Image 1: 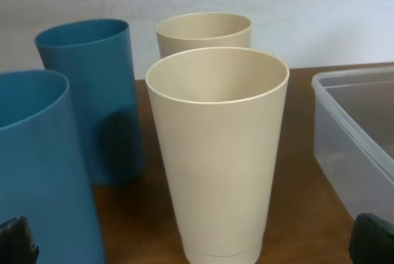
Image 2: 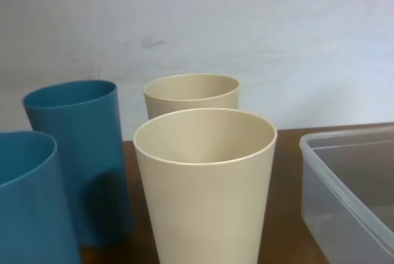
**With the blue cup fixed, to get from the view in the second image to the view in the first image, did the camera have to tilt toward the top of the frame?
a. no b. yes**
a

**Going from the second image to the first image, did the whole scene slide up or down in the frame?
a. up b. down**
a

